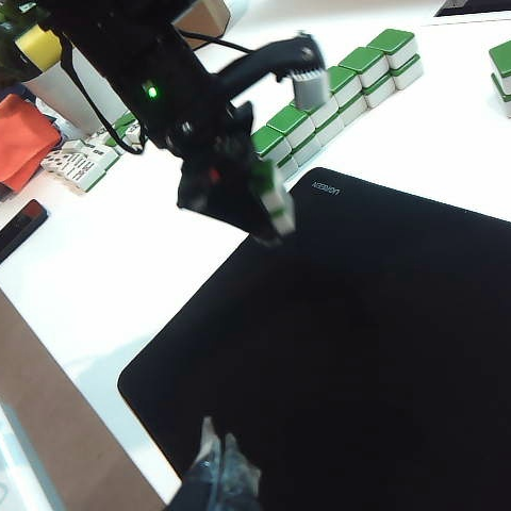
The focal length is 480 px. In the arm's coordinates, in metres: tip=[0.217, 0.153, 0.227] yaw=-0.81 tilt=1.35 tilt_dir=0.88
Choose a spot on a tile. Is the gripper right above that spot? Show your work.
Tile: at (278, 204)
Where the gripper would land: below the picture
Offset right in the picture ≈ -0.050 m
Offset up in the picture ≈ 0.230 m
Picture right, in the arm's axes = (cos(yaw), sin(yaw)) = (cos(-0.81), sin(-0.81)) = (0.689, -0.724)
Picture up, in the arm's axes = (-sin(yaw), cos(yaw)) = (0.724, 0.689)
Move = offset right × picture right + offset up × picture up = -0.050 × (0.689, -0.724) + 0.230 × (0.724, 0.689) = (0.132, 0.195) m
Target = tip + move = (0.217, 0.153) + (0.132, 0.195) = (0.349, 0.348) m
Distance to move = √(0.132² + 0.195²) = 0.235 m
Lined up (within 0.02 m)? 0.235 ≥ 0.02, so no
